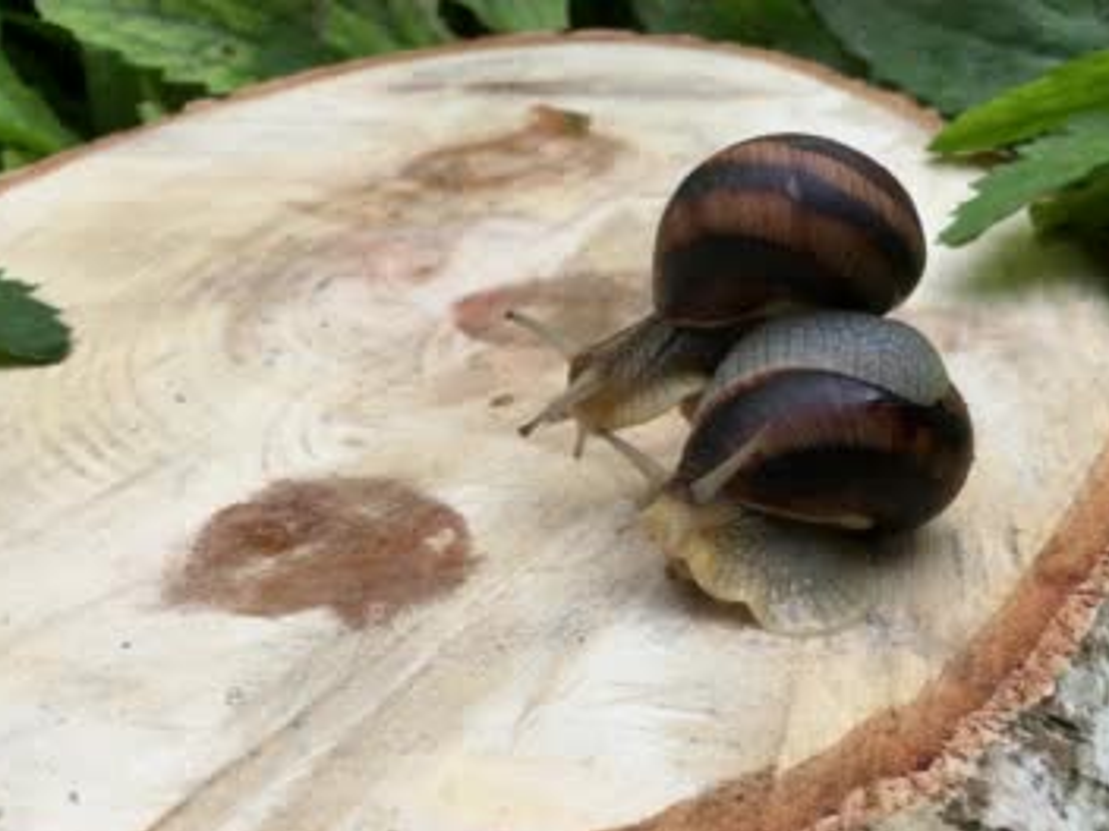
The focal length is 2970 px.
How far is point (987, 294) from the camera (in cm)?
44.1
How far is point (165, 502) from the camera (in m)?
0.386
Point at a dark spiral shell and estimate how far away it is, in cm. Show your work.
Pixel: (833, 423)
Edge pixels: (697, 413), (971, 435)
Size in the image = sqrt((971 - 697)^2 + (435 - 413)^2) = 275 px
True size: about 3.3 cm
Depth = focal length * true size / size in the image = 2970 * 3.3 / 275 = 35.6 cm
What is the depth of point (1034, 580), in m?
0.369
